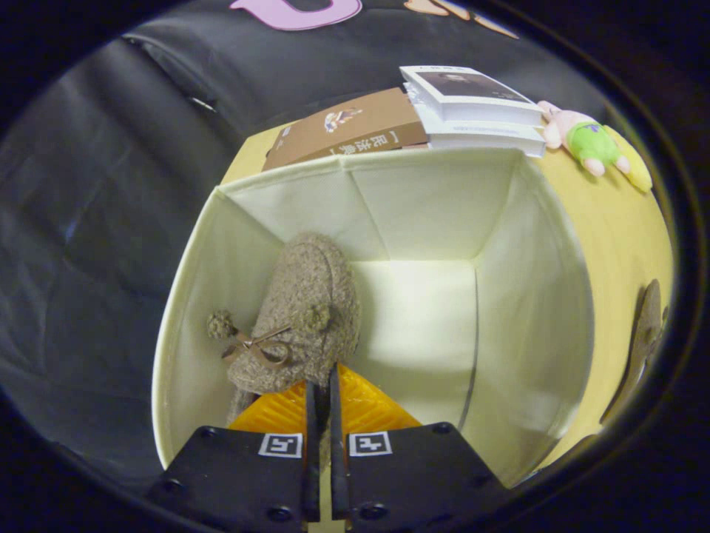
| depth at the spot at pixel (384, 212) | 16.4 cm |
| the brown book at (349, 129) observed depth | 29.3 cm |
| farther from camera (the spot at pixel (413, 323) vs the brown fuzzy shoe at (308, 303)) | the spot at pixel (413, 323) |
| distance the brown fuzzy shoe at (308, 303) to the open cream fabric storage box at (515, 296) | 12.7 cm |
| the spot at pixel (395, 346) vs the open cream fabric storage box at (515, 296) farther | the spot at pixel (395, 346) |
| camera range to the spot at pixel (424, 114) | 25.3 cm |
